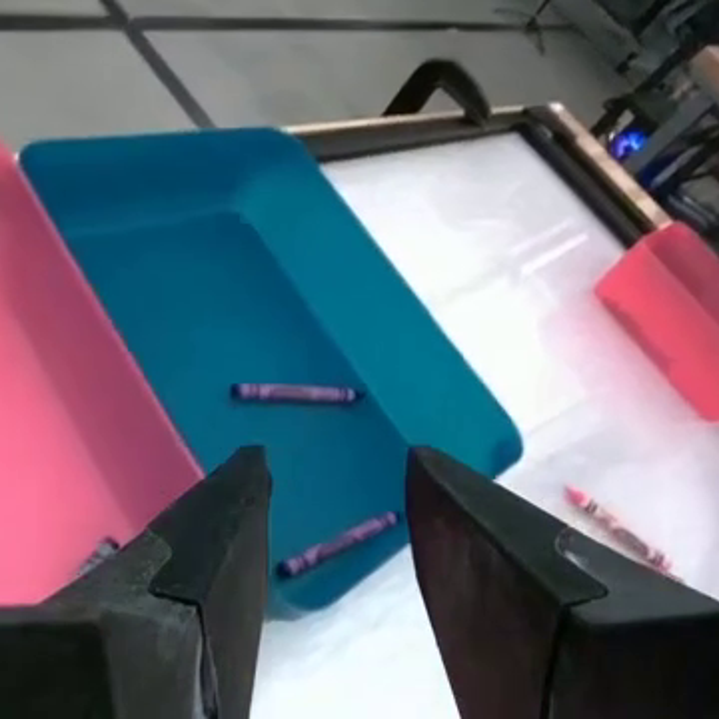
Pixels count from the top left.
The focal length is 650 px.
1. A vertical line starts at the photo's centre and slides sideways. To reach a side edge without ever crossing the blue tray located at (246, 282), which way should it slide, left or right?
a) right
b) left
a
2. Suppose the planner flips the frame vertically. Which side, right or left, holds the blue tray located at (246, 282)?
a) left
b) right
a
